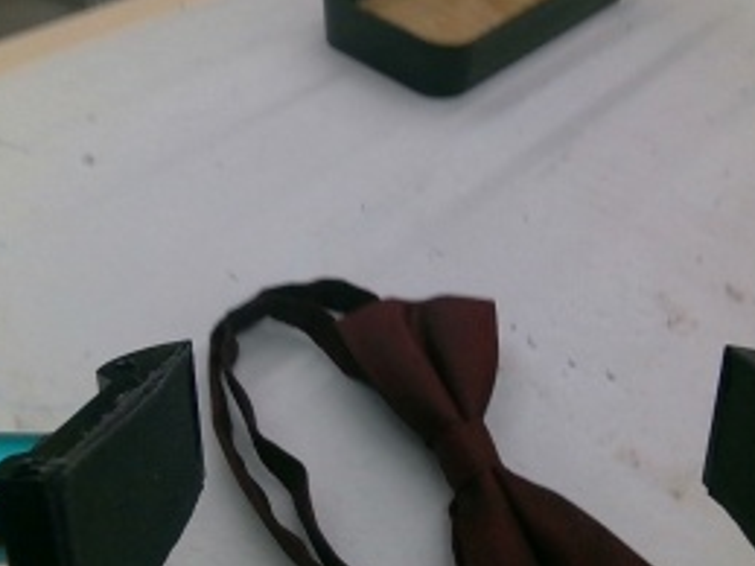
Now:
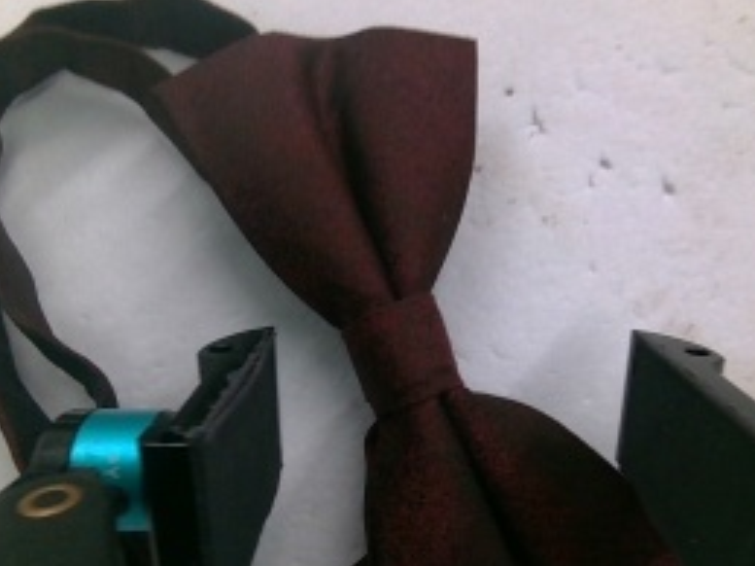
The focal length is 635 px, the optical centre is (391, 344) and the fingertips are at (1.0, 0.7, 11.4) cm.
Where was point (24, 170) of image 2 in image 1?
[244, 368]
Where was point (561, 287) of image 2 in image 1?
[553, 430]
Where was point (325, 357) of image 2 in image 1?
[420, 467]
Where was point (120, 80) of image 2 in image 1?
[305, 321]
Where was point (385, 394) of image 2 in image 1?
[461, 473]
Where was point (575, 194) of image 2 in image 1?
[556, 380]
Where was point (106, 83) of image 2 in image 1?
[293, 323]
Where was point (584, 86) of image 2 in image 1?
[555, 324]
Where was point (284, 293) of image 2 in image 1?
[398, 428]
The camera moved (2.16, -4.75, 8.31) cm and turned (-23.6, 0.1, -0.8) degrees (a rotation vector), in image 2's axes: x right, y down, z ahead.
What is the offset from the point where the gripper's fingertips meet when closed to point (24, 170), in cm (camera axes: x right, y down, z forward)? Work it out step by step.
In image 1: (244, 368)
Lens distortion: small
Without the rotation = (244, 368) rotated by (23.6, -0.1, 0.8) degrees = (233, 92)
Disparity in x = 233 − 24 = 209 px
Pixels from centre = 233 − 391 = -158 px
Depth = (focal length × move right − pixels from centre × move ahead) / disparity = (635 × 2.16 − (-158) × 8.31) / 209 = (1371.6 − (-1312.98)) / 209 = 2684.58 / 209 = 12.8 cm
Right of the camera = (x − centre x) × depth / focal length = (24 − 391) × 12.8 / 635 = -7.4 cm
Down from the camera = (y − centre y) × depth / focal length = (170 − 344) × 12.8 / 635 = -3.5 cm
From the fingertips = (right, down, depth) − fingertips = (-7.4, -3.5, 12.8) − (1.0, 0.7, 11.4) = (-8.4, -4.2, 1.4) cm
Would closing now pinch that exact spot? no
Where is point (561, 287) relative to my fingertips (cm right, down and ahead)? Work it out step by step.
In image 1: (553, 430)
Lens distortion: small
Without the rotation = (553, 430) rotated by (23.6, -0.1, 0.8) degrees = (557, 166)
Disparity in y = 166 − 287 = -121 px
Pixels from centre = 166 − 344 = -178 px
Depth = (focal length × move down − pixels from centre × move ahead) / disparity = (635 × (-4.75) − (-178) × 8.31) / (-121) = (-3016.25 − (-1479.18)) / (-121) = -1537.07 / (-121) = 12.7 cm
Right of the camera = (x − centre x) × depth / focal length = (561 − 391) × 12.7 / 635 = 3.4 cm
Down from the camera = (y − centre y) × depth / focal length = (287 − 344) × 12.7 / 635 = -1.1 cm
From the fingertips = (right, down, depth) − fingertips = (3.4, -1.1, 12.7) − (1.0, 0.7, 11.4) = (2.4, -1.8, 1.3) cm
Would closing now pinch that exact spot? no
